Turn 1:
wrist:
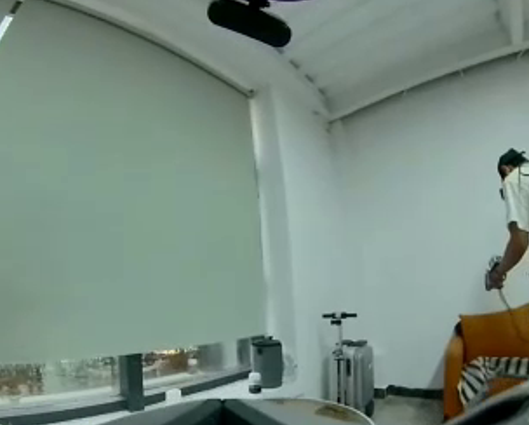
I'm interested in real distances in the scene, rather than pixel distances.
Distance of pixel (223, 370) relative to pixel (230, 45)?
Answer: 7.1 ft
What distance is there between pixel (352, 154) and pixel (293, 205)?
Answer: 3.8 ft
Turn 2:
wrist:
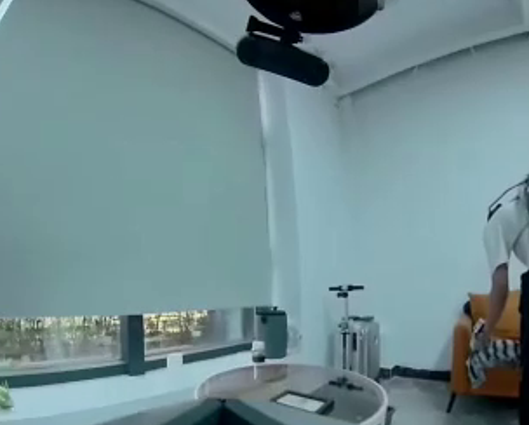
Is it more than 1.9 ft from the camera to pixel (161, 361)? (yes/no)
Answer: yes
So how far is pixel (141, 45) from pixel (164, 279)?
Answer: 4.2 ft
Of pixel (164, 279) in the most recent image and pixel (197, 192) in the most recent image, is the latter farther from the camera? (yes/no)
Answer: yes
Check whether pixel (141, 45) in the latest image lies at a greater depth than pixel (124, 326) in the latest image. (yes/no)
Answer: yes
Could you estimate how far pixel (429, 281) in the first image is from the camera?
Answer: 6.4 ft
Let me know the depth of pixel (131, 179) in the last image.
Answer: 3.5 ft
